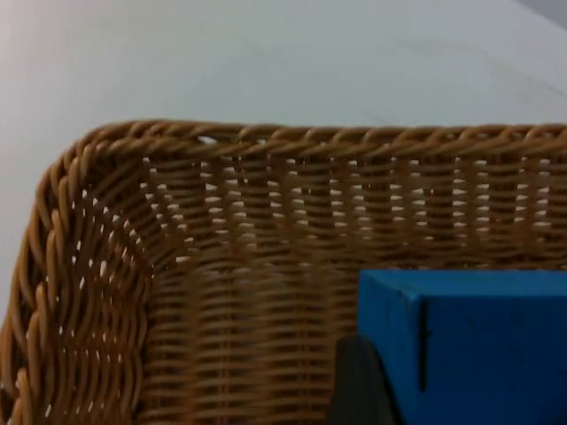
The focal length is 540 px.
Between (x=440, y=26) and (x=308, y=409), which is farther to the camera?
(x=440, y=26)

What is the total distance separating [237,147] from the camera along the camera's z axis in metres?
0.192

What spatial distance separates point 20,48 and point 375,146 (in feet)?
0.782

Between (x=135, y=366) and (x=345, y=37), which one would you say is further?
(x=345, y=37)

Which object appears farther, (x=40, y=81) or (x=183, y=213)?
(x=40, y=81)

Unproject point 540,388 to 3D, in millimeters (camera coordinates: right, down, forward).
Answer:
(41, 25, 86)

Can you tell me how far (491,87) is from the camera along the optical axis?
1.030 ft

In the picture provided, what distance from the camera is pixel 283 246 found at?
21.9 cm

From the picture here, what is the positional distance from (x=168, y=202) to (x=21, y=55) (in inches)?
7.09

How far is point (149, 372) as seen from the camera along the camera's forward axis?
0.205m

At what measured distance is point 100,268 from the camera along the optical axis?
199 millimetres

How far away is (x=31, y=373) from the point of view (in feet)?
0.517

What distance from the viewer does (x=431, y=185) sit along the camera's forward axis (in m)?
0.204

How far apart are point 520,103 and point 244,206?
189mm

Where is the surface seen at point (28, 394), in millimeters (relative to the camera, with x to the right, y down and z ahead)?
(-72, 47, 155)

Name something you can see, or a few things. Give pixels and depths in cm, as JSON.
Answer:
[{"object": "blue block", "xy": [478, 340], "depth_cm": 8.6}]

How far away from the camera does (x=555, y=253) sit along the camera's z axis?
226mm
